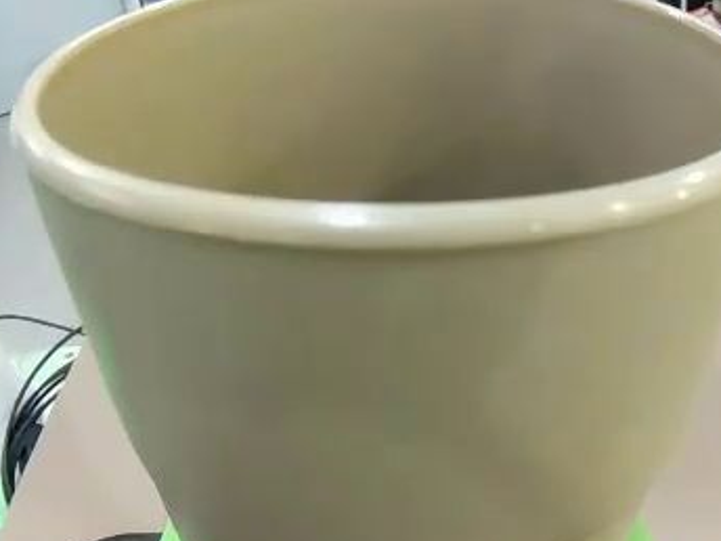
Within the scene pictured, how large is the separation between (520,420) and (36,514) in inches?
16.64

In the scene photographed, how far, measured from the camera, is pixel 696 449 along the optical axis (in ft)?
1.233

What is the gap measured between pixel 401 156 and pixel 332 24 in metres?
0.025

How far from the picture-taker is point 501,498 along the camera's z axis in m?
0.066

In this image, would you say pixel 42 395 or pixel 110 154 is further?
pixel 42 395

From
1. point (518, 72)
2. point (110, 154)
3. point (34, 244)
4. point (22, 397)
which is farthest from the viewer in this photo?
point (34, 244)

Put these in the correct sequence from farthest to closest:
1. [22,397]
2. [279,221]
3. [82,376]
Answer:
[22,397] > [82,376] > [279,221]

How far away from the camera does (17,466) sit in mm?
604

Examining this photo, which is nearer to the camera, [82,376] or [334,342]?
[334,342]

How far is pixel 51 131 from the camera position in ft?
0.242

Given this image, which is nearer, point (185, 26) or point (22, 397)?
point (185, 26)

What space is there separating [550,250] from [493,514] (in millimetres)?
29

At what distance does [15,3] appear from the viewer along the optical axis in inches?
143.38

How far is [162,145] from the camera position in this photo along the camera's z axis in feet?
0.329

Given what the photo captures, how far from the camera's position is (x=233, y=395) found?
61 mm

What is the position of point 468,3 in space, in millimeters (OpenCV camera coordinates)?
(16, -41, 111)

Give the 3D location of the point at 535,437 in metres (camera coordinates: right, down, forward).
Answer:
(0.015, 0.014, 0.062)

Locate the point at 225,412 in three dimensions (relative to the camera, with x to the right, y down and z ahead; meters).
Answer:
(-0.011, 0.012, 0.063)

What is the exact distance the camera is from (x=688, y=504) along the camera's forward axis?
0.348 metres

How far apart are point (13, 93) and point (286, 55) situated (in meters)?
4.380

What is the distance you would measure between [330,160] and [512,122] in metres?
0.030

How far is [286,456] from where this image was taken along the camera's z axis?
6.4cm

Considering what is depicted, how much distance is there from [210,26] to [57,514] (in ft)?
1.256
